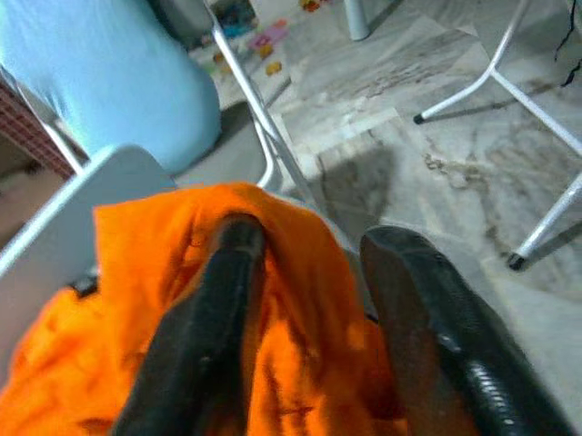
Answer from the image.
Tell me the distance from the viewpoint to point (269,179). The camera is 63.6 cm from point (269,179).
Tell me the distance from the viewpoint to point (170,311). The camera is 6.3 cm from point (170,311).
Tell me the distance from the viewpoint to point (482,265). The camera is 83.1 cm from point (482,265).
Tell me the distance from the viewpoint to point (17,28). The camera is 64.2 cm from point (17,28).
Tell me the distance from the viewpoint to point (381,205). The camera is 102.6 cm from point (381,205).
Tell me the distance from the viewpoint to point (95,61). The camera is 66.4 cm from point (95,61).
